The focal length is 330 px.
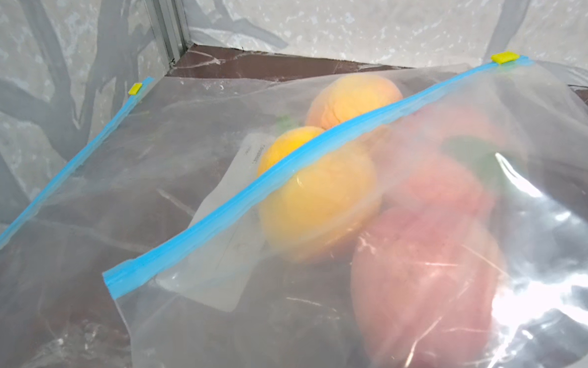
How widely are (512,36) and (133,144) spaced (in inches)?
15.97

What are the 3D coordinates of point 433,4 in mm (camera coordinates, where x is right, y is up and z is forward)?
(152, 180, 380)

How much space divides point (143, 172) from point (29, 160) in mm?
112

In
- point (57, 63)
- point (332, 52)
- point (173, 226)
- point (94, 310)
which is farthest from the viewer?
point (332, 52)

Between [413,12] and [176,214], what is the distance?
1.078ft

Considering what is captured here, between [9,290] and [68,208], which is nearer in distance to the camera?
[9,290]

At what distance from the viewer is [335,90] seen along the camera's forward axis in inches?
9.19

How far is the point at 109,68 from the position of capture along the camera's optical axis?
1.231 feet

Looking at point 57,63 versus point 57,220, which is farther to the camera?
point 57,63

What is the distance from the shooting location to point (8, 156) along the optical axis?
280 millimetres

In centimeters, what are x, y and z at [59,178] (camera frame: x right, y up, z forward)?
(-18.9, 0.3, 27.1)

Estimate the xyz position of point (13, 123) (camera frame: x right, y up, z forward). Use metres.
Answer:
(-0.232, 0.045, 0.282)

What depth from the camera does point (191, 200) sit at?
254 mm

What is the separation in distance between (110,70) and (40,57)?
0.080 metres

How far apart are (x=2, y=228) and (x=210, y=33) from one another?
312mm

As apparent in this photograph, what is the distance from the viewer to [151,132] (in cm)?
31.1

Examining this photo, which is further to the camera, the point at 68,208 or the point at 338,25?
the point at 338,25

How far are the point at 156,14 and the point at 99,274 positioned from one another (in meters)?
0.327

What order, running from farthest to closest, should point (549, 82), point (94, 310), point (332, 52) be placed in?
point (332, 52), point (549, 82), point (94, 310)

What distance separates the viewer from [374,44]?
41.6 cm

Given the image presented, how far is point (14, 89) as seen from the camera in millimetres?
282

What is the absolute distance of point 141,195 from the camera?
258 millimetres

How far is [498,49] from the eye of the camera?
0.389m
